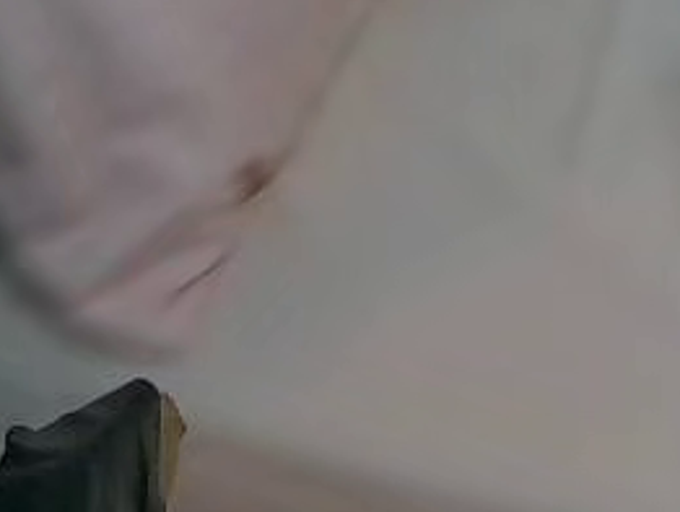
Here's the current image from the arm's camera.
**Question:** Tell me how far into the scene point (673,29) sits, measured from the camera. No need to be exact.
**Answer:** 66 cm

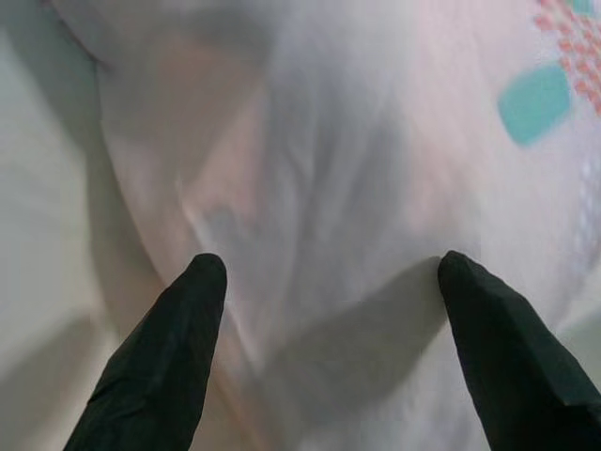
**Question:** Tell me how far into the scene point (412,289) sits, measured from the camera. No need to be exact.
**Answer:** 11 cm

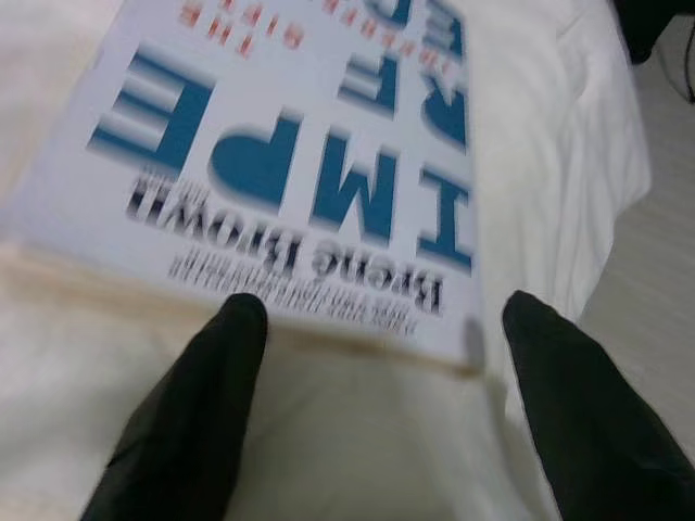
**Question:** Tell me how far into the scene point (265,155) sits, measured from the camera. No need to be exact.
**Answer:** 13 cm

